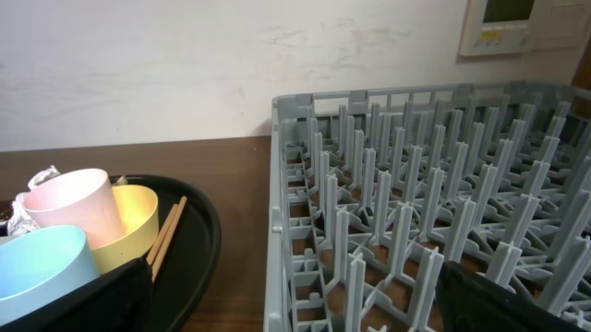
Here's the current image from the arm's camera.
the shallow black tray at pixel (189,264) left or right of hand ... Left.
distance, fingertips to the bowl at pixel (48,266) ... 271 millimeters.
the shallow black tray at pixel (189,264) camera range ... 322 millimeters.
